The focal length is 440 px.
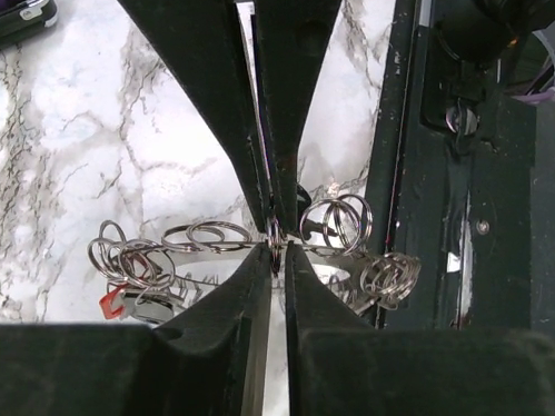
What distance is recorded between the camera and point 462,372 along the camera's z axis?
0.031m

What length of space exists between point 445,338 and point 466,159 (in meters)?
0.379

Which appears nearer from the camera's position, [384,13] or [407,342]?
[407,342]

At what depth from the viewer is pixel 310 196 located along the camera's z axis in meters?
0.346

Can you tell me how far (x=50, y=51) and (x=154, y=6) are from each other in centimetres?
32.0

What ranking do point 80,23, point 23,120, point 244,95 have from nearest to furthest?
point 244,95 → point 23,120 → point 80,23

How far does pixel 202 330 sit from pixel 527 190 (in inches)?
15.06

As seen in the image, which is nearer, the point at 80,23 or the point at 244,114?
the point at 244,114

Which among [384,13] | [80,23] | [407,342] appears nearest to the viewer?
[407,342]

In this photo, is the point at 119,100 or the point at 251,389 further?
the point at 119,100

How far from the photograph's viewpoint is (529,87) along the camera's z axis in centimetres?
41.3

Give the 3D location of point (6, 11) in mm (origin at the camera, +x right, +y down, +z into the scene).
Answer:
(-191, -138, 310)

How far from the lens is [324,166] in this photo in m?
0.355

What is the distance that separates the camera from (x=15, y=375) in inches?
1.28

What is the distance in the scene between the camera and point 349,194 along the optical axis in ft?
1.141

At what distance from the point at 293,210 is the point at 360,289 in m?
0.064

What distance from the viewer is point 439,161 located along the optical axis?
37.3 cm

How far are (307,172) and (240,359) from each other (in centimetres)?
29.0

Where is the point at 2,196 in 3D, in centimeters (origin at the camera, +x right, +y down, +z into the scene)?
(-19.1, -0.8, 31.0)

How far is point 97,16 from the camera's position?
36.2 centimetres

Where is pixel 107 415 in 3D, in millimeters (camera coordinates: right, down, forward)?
(-12, 15, 31)

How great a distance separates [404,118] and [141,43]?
0.233 meters

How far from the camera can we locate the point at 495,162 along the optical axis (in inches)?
14.89
